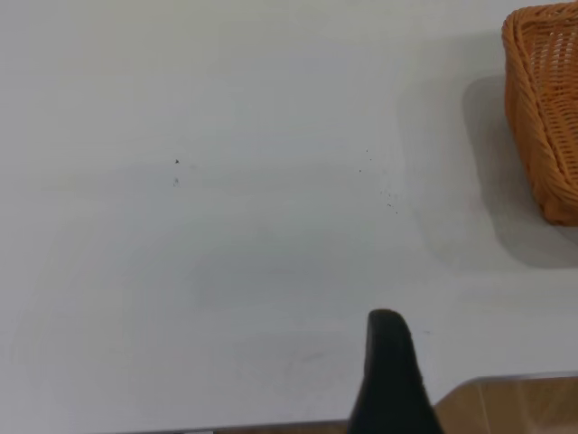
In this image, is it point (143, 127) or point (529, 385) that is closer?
point (529, 385)

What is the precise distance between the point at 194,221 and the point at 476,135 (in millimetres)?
273

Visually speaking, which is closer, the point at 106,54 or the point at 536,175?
the point at 536,175

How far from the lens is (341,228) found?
475 millimetres

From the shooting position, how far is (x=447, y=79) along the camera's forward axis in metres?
0.551

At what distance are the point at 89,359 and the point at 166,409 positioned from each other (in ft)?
0.235

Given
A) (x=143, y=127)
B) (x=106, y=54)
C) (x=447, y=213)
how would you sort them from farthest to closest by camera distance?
(x=106, y=54), (x=143, y=127), (x=447, y=213)

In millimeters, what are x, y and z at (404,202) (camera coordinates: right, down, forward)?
(96, -19, 487)

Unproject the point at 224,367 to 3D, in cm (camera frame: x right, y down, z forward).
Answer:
(-5.4, 10.9, 42.1)

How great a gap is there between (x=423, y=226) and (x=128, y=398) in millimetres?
273

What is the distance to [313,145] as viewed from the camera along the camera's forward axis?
0.514m

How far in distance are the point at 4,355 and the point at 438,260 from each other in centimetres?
34.9

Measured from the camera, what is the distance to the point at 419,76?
553mm

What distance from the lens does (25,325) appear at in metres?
0.436

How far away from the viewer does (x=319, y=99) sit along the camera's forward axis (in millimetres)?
538

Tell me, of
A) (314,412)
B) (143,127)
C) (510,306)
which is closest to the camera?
(314,412)

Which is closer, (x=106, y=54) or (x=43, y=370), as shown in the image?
(x=43, y=370)

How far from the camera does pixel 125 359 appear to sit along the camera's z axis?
424mm

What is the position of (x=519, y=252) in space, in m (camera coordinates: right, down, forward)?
(0.188, 0.025, 0.467)

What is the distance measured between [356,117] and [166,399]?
0.301m

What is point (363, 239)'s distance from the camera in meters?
0.470

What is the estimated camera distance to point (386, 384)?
94mm

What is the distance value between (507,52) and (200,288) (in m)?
0.314
